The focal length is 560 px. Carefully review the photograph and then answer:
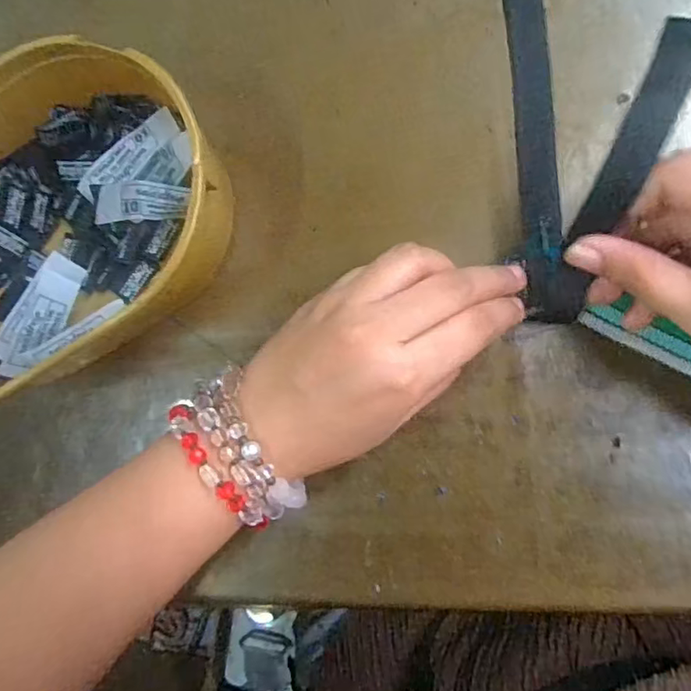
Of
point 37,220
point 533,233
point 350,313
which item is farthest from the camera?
point 37,220

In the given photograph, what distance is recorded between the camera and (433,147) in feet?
0.906

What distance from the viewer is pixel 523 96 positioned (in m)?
0.267

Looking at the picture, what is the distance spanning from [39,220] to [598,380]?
0.945 feet

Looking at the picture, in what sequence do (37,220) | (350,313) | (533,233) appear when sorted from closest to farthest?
1. (350,313)
2. (533,233)
3. (37,220)

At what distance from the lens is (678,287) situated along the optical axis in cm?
20.3

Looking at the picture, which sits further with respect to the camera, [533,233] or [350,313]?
[533,233]

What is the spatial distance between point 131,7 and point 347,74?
0.423 ft

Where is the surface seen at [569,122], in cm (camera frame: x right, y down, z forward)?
(10.6, -10.6, 26.4)

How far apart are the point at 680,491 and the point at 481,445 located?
0.289ft

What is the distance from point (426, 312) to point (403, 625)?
24.5 cm

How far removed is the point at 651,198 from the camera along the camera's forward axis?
0.204 m

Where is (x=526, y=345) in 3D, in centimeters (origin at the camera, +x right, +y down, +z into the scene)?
(8.5, 0.0, 26.5)

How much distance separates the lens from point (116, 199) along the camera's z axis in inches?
10.38

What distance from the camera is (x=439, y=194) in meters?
0.273

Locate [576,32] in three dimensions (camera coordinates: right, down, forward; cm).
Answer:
(11.1, -15.1, 26.6)

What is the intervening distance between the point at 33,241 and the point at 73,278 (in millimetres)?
36

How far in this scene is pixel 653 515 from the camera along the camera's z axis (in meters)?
0.255

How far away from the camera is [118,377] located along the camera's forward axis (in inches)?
11.47

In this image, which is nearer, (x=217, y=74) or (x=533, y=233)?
(x=533, y=233)

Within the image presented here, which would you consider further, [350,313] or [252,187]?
[252,187]

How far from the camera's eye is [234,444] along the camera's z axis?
0.751 ft

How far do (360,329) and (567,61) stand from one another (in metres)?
0.172
